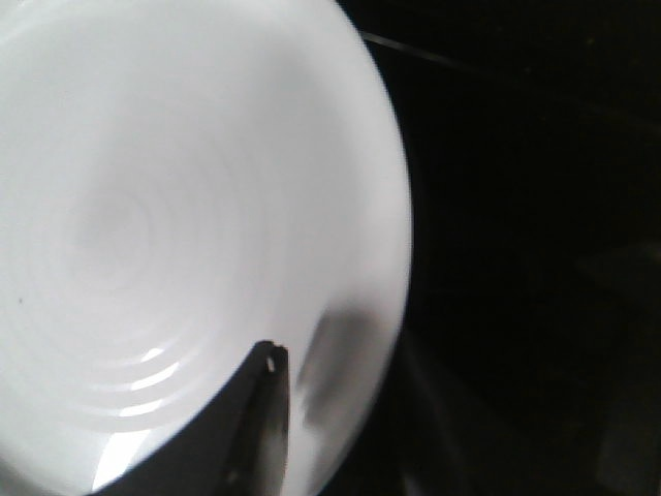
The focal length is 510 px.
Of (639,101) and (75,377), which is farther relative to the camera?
(75,377)

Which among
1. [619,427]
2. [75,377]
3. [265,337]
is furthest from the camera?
[75,377]

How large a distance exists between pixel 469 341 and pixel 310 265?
1.72 inches

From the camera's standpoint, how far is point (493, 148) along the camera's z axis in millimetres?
129

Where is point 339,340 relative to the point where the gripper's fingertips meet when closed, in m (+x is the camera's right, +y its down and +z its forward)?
(0.000, -0.008, 0.002)

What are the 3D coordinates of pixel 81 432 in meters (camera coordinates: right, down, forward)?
(-0.071, 0.057, 0.149)

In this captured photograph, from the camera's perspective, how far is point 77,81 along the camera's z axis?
0.161m

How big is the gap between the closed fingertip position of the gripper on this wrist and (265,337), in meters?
0.025

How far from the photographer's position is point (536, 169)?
4.93 inches

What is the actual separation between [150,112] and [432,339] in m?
0.105

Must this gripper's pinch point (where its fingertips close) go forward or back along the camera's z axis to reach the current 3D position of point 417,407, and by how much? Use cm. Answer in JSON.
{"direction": "back", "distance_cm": 3.1}

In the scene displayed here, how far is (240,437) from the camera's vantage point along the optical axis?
0.075 meters

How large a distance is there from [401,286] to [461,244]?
2.6 centimetres

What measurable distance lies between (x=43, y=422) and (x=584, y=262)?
0.513 ft

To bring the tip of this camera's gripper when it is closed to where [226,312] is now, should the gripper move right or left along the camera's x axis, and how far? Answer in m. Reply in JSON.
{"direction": "left", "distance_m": 0.031}

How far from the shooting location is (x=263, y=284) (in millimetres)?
137

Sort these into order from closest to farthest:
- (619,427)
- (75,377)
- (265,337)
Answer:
(619,427), (265,337), (75,377)

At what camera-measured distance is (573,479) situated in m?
0.062

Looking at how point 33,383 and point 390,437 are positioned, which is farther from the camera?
point 33,383

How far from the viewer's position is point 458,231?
0.423ft

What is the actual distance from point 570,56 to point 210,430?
11.7cm

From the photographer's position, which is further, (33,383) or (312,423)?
(33,383)

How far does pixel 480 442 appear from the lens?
7.2cm

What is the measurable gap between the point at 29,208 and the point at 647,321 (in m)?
0.175

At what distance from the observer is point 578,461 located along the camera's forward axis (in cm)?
11.4

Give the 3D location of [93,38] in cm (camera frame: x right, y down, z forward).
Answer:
(-7.2, -6.1, 15.9)

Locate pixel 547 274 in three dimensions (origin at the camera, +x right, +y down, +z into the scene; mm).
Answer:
(53, 9, 122)
